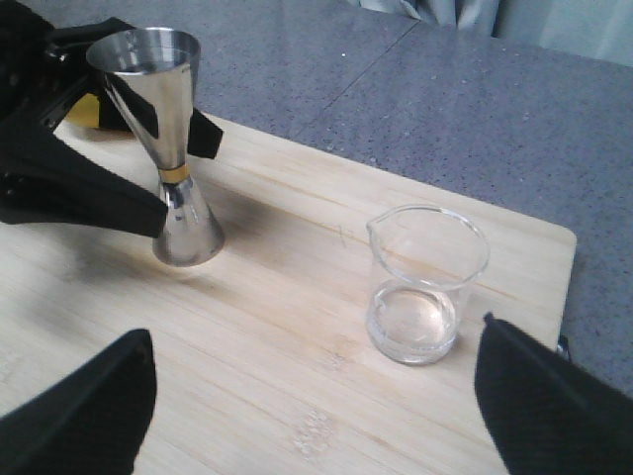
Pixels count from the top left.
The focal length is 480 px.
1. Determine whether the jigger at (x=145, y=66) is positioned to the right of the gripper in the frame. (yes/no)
no
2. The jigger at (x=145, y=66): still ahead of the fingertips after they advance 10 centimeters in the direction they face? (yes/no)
yes
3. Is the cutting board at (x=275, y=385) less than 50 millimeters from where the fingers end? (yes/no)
no
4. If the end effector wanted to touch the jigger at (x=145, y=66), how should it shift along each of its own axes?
7.5 centimeters left, 6.2 centimeters up and 12.5 centimeters forward
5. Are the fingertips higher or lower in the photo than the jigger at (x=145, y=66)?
lower
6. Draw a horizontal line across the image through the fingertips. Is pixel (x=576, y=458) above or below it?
below
